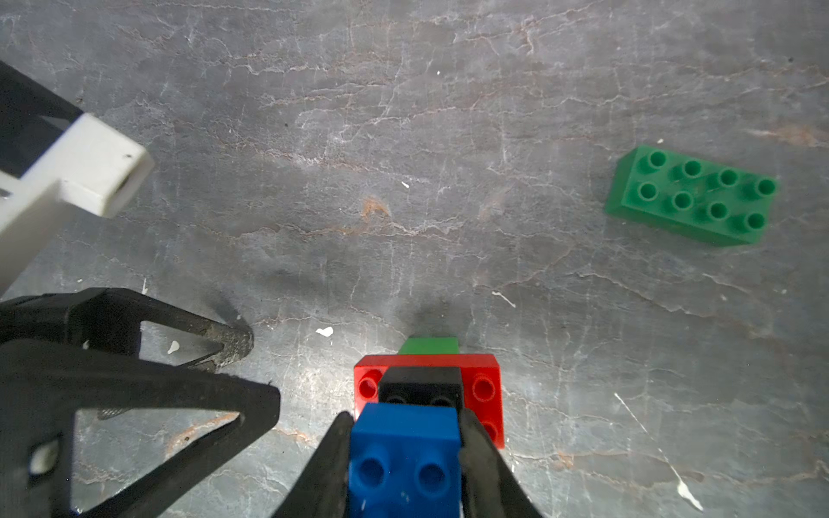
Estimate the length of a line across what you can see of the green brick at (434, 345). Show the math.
Physical span ≈ 3.1 cm
Edge pixels: (402, 345), (458, 345)
Span in the image = 458 - 402 = 56 px
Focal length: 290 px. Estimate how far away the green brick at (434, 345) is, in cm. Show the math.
Distance = focal length * physical span / span in the image = 290 * 3.1 / 56 = 16.1 cm
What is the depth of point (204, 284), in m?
0.208
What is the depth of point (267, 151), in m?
0.206
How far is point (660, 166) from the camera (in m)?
0.147
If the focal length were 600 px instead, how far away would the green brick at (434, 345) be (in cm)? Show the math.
Distance = focal length * physical span / span in the image = 600 * 3.1 / 56 = 33.2 cm
